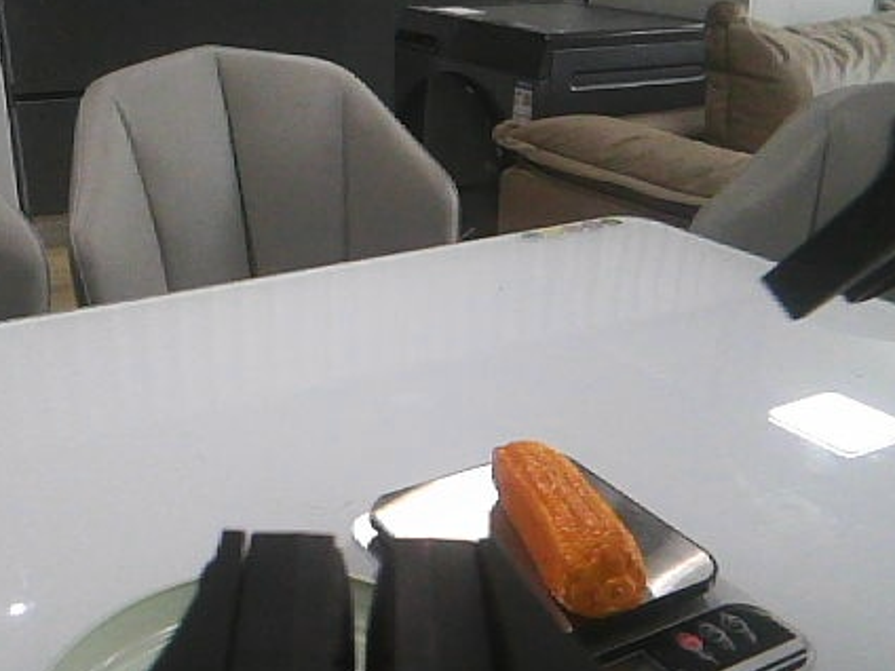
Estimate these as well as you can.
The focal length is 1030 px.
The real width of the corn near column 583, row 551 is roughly 0.044 meters.
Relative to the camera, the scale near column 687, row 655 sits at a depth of 0.478 meters.
